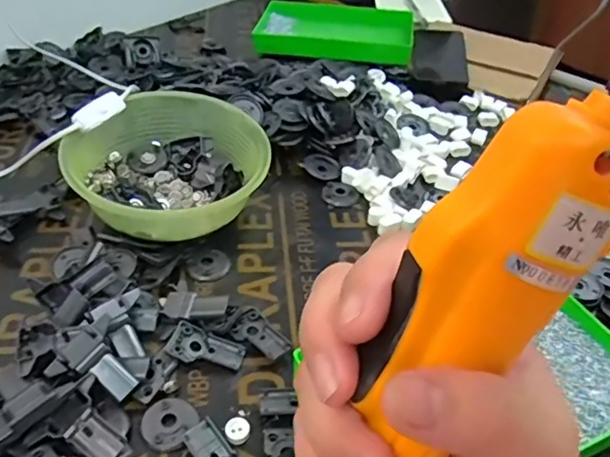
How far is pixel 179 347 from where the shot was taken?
46.1cm

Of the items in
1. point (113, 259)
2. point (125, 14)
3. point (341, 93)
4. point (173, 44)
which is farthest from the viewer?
point (125, 14)

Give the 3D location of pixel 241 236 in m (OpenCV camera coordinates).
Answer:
(-0.064, 0.008, 0.573)

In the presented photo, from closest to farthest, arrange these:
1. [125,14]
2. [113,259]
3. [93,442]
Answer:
[93,442] < [113,259] < [125,14]

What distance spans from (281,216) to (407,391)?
46.0cm

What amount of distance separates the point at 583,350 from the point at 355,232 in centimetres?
23.6

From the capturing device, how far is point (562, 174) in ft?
0.427

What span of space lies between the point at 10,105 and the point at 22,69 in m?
0.087

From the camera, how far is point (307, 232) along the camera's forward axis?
1.901ft

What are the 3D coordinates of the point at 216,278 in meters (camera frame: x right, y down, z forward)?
(-0.081, 0.046, 0.526)

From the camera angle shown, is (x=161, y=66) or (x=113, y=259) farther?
(x=161, y=66)

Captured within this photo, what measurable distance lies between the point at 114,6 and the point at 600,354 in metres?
1.592

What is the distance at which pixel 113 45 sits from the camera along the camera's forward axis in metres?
0.851

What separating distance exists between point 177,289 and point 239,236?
0.335 feet

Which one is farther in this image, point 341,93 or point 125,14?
point 125,14

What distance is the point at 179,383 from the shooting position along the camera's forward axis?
44.0 centimetres

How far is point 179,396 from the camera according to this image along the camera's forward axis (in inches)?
17.08

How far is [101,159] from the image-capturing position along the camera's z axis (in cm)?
58.0

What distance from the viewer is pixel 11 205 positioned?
1.868ft

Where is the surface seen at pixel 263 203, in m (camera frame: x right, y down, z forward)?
(-0.045, -0.027, 0.611)

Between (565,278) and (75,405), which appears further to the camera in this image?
(75,405)

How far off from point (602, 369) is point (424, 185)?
284 millimetres

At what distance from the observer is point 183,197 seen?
580 millimetres
